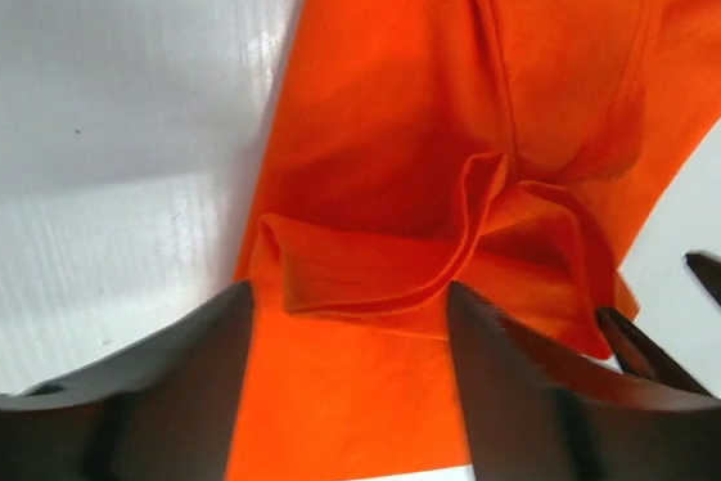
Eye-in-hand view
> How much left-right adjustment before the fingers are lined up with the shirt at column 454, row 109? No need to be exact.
About 0.04 meters right.
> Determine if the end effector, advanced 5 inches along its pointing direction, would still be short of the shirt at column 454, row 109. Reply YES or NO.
NO
